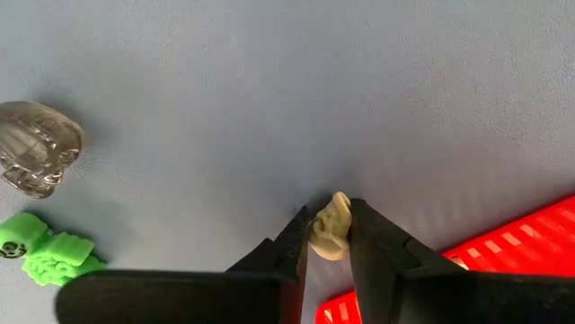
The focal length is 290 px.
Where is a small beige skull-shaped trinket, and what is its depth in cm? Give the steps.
Location: (330, 229)
Opposite edges: (327, 259), (334, 195)
Apparent span = sqrt((334 - 327)^2 + (259 - 195)^2) = 64 px
True span: about 2.2 cm
Depth = focal length * true span / apparent span = 290 * 2.2 / 64 = 10.0 cm
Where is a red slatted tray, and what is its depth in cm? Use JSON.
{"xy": [503, 252], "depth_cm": 10.5}
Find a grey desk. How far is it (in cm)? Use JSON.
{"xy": [270, 90], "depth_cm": 8.4}
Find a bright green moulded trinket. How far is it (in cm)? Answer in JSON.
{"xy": [49, 252], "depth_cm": 9.2}
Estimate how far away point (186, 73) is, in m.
0.080
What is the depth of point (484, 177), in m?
0.108
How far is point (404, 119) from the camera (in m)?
0.093
